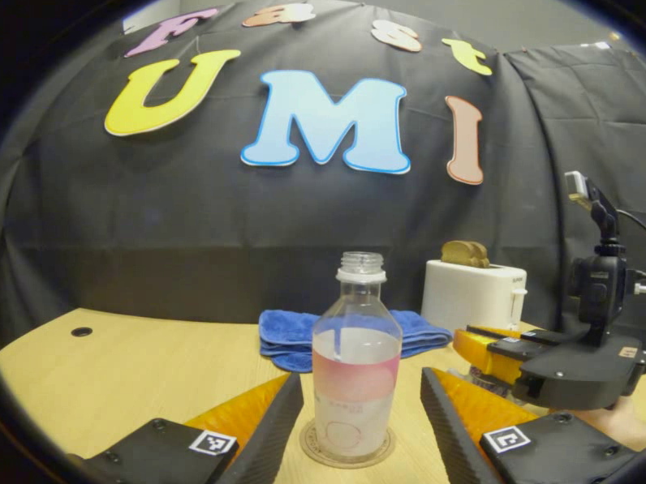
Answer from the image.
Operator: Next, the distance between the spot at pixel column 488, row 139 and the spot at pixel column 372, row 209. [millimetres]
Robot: approximately 477 millimetres
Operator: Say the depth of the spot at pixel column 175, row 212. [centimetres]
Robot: approximately 49.2 centimetres
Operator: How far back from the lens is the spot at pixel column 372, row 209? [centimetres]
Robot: approximately 54.8 centimetres
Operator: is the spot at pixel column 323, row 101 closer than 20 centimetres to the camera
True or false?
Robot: false
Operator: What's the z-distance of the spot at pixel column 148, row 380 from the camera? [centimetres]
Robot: approximately 26.3 centimetres
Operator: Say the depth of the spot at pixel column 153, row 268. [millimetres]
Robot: approximately 483 millimetres
